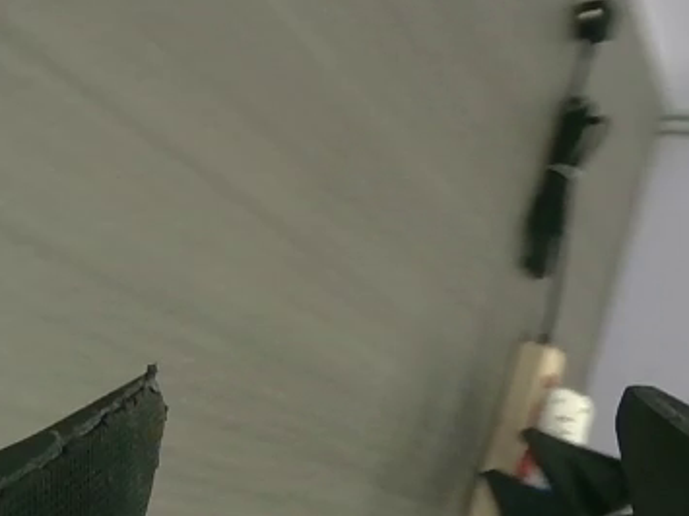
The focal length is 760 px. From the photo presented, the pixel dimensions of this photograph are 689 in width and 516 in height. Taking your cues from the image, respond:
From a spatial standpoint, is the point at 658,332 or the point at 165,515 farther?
the point at 658,332

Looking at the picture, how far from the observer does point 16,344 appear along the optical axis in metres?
0.308

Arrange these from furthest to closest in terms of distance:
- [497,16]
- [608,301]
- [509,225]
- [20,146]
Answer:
[608,301] → [509,225] → [497,16] → [20,146]

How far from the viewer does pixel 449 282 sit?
57.3 cm

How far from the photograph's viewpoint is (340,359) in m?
0.476

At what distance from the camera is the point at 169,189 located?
0.358 metres

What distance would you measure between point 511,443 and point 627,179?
0.380m

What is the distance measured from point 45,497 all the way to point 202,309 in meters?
0.281

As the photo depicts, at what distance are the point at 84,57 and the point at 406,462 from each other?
0.365 metres

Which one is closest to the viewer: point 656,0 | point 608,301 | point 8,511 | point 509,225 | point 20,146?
point 8,511

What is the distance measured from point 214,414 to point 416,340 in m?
0.193

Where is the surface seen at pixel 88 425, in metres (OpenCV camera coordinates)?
(-0.039, 0.026, 0.120)

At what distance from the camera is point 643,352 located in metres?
0.901

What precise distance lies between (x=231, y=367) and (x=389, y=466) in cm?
18.8

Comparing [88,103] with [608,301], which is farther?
[608,301]

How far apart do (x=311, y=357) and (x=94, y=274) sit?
0.158m

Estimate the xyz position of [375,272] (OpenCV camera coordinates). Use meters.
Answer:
(0.021, 0.010, 0.496)

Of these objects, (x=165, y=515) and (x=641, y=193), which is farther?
(x=641, y=193)

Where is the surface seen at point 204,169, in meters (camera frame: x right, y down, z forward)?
(-0.065, -0.041, 0.373)

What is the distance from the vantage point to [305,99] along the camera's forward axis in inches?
16.59

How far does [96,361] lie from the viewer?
33.7cm

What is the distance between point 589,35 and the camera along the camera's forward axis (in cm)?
70.5

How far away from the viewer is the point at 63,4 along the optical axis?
307 mm
